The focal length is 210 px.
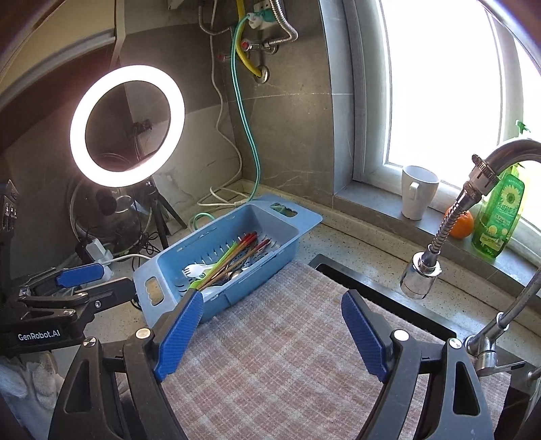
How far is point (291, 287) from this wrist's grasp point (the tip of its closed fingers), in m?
0.237

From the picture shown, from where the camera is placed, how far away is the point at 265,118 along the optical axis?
0.488 metres

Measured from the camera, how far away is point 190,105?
1.532 feet

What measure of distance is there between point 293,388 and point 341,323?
12.4 cm

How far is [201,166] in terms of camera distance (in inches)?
22.83

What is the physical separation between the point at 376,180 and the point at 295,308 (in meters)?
0.389

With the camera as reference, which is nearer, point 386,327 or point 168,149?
point 386,327

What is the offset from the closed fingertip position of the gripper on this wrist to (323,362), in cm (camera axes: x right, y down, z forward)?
(7.1, 14.2, 11.9)

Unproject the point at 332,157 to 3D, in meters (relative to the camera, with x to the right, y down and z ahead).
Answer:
(0.134, -0.171, 0.425)

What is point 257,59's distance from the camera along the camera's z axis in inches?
14.93

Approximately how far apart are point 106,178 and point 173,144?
0.171 meters

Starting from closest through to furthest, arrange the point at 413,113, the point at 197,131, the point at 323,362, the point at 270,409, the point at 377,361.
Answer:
1. the point at 377,361
2. the point at 270,409
3. the point at 323,362
4. the point at 413,113
5. the point at 197,131

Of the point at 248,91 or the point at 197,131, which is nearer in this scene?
the point at 248,91

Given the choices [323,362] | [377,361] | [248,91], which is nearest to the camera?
[377,361]

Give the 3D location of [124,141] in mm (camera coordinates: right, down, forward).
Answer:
(-359, -229, 378)

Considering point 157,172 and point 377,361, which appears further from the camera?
point 157,172

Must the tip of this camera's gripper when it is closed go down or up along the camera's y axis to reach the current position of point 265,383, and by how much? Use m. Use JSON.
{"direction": "down", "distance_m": 0.166}

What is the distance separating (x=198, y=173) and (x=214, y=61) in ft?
1.160

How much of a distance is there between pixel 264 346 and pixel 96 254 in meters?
0.520

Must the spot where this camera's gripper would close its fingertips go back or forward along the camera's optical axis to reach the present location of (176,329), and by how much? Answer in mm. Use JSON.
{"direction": "back", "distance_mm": 51}

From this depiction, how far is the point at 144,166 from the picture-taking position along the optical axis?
37.7 centimetres

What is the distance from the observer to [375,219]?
427 mm

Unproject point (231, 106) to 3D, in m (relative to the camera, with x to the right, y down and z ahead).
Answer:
(-0.123, -0.393, 0.541)

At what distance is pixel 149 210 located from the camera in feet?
2.064

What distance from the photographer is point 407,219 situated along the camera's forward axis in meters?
0.382

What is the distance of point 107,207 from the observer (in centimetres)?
48.8

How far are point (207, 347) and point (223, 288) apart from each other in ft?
0.326
